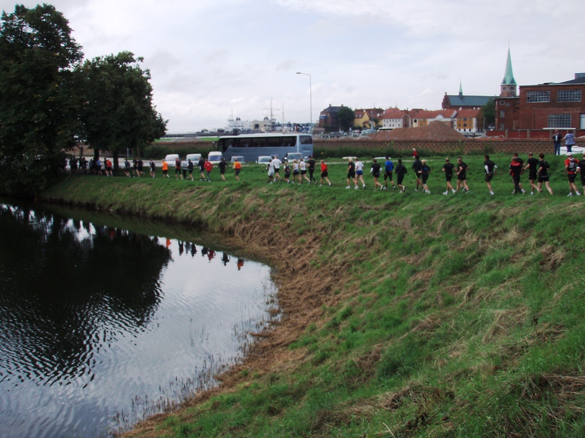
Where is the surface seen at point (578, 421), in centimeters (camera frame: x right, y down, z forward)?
(311, 221, 561)

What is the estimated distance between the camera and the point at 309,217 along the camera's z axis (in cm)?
2467

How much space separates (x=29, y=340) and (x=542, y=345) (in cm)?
1293

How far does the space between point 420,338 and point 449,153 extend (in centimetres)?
3132

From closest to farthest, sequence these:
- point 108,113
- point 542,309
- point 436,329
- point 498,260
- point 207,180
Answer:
point 542,309
point 436,329
point 498,260
point 207,180
point 108,113

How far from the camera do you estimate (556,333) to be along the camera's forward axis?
7.70 meters

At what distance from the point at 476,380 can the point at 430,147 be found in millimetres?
37623

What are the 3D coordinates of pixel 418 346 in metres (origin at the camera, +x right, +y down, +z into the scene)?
(2.48, 2.51, 10.19)

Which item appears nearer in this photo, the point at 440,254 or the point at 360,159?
the point at 440,254

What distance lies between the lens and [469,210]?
1722 cm

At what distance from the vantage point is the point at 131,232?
99.8 ft

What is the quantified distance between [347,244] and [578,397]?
14.3 metres

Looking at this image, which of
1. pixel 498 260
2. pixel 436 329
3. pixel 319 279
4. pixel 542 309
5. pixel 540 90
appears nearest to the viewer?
pixel 542 309

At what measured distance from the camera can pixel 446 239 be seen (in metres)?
16.0

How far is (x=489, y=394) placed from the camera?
21.2ft

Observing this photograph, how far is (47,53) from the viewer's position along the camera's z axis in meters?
39.8

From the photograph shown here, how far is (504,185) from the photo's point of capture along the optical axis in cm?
2269

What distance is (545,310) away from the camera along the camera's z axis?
28.9 feet

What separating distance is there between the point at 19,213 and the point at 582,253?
37.9 meters

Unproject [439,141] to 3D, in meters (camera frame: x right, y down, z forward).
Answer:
(11.98, -6.36, 42.12)

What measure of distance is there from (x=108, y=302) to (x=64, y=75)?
30823mm

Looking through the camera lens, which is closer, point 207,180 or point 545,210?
point 545,210

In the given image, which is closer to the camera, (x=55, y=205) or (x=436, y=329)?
(x=436, y=329)
